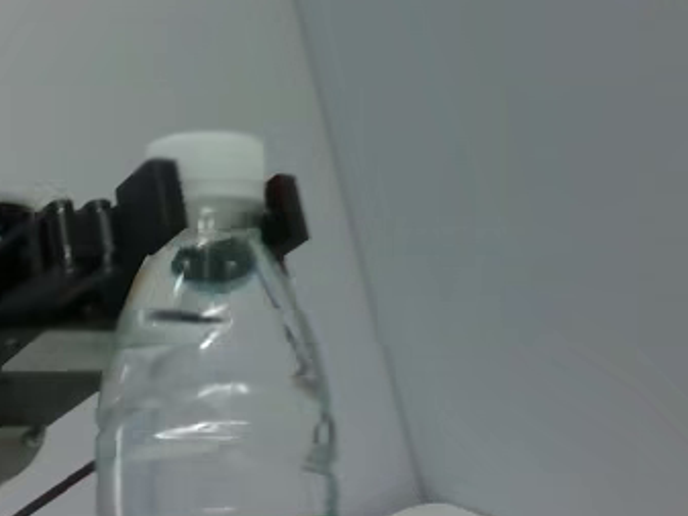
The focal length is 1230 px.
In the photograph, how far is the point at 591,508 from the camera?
2.519 ft

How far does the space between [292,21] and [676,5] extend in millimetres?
386

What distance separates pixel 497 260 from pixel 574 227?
8.3 cm

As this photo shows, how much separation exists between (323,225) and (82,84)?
0.208m

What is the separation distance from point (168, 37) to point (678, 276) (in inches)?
16.10

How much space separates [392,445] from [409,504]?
4.7 centimetres

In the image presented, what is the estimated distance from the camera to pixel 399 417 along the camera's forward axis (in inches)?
37.45

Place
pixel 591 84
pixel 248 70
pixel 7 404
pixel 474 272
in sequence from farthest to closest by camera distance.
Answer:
pixel 248 70, pixel 474 272, pixel 591 84, pixel 7 404

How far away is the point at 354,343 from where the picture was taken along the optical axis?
94.0cm

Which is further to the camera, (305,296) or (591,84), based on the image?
(305,296)

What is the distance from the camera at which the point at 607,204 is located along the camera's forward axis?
0.670m

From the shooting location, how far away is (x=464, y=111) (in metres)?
0.754

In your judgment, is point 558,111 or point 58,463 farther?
point 58,463

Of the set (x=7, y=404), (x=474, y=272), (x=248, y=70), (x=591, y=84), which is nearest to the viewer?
(x=7, y=404)

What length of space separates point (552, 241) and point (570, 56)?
0.380 ft

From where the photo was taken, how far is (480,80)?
730 mm

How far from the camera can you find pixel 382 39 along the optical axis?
0.806 m

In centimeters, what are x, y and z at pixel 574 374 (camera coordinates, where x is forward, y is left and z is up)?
(73.9, -13.4, -6.8)

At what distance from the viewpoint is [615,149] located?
0.650m

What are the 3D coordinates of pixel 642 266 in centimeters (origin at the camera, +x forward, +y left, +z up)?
(66.1, -15.6, -0.4)

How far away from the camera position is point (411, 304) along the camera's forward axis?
0.876 metres

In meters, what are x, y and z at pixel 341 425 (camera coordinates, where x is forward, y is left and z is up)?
(0.938, 0.002, -0.125)

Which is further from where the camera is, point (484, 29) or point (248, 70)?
point (248, 70)
